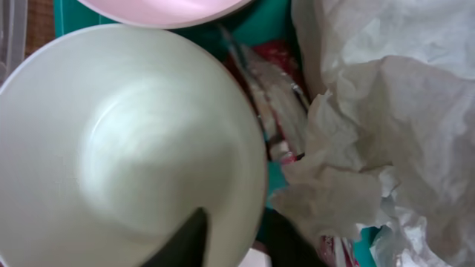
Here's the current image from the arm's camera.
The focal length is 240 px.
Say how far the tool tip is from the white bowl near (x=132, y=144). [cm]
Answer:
I estimate 7.0 cm.
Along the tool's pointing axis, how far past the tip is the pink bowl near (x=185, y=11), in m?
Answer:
Around 0.069 m to go.
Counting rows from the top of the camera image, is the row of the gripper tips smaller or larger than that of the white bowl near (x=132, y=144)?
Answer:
The row number is larger for the gripper tips.
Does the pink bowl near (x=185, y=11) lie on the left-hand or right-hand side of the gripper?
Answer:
Left, no doubt.
